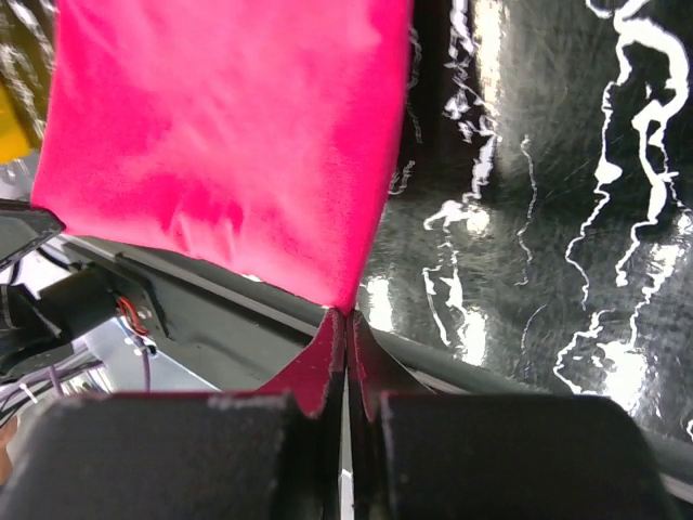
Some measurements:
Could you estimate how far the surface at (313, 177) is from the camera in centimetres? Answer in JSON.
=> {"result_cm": 16.3}
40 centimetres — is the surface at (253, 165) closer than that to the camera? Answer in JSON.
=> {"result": true}
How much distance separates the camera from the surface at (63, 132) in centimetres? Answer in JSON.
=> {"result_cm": 23.4}
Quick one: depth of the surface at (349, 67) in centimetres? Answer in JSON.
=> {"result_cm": 15.0}
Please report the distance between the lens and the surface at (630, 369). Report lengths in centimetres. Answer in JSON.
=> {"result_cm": 15.7}
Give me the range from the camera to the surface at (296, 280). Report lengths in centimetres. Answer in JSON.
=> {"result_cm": 16.4}
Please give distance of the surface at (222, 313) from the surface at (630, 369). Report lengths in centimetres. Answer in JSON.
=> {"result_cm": 28.3}
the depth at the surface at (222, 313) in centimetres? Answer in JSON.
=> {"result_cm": 34.7}
